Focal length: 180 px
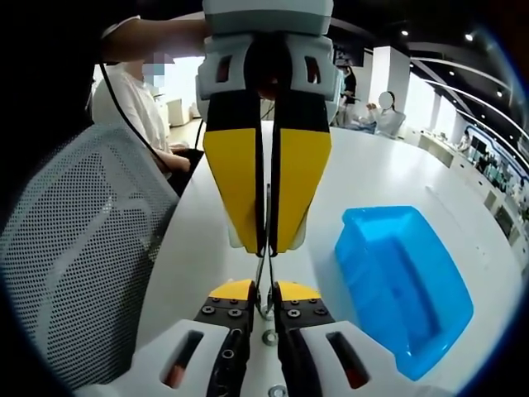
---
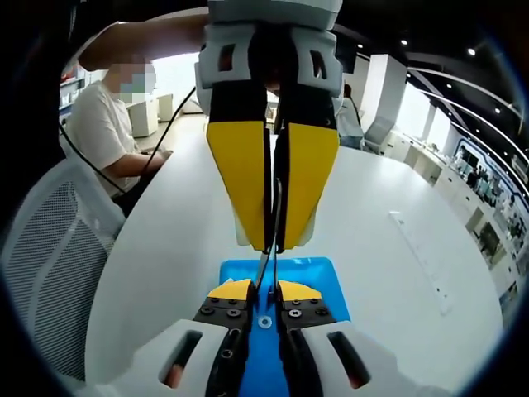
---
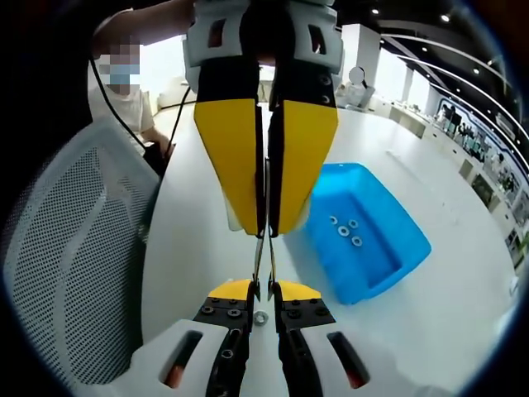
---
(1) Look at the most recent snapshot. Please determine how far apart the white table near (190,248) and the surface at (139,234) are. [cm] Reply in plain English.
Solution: A string stretched from the white table near (190,248) to the surface at (139,234) would measure 9.5 centimetres.
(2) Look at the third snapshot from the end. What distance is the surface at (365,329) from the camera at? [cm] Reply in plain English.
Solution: The camera is separated from the surface at (365,329) by 10.3 centimetres.
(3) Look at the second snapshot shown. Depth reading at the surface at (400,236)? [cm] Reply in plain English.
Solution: Looking through the camera, the surface at (400,236) is about 30.3 centimetres away.
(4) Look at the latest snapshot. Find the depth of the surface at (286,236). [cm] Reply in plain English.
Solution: The surface at (286,236) sits 20.1 centimetres from the camera.
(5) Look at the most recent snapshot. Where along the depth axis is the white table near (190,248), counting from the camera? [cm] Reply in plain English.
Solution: The depth at the white table near (190,248) is 18.1 centimetres.
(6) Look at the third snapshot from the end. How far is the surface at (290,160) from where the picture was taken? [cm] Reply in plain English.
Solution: Seen from the camera, the surface at (290,160) lies at a depth of 6.0 centimetres.
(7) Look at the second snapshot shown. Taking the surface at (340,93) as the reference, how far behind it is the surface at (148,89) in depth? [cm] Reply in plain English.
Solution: The surface at (148,89) is farther from the camera than the surface at (340,93) by 254.0 centimetres.
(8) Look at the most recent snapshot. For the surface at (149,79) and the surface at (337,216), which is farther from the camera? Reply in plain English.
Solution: For the surface at (149,79) versus the surface at (337,216), the deeper object is the surface at (149,79).
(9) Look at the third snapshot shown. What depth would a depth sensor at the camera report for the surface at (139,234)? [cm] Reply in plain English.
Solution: Judging by eye, the surface at (139,234) is 19.7 centimetres from the camera.
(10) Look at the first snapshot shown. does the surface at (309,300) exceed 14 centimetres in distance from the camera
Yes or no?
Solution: no
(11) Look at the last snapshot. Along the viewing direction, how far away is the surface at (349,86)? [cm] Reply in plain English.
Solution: Looking through the camera, the surface at (349,86) is about 163.8 centimetres away.
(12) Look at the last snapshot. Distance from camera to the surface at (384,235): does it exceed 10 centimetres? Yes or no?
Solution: yes
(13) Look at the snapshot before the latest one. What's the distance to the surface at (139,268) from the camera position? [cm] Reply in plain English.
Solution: The range from the camera to the surface at (139,268) is 18.1 centimetres.
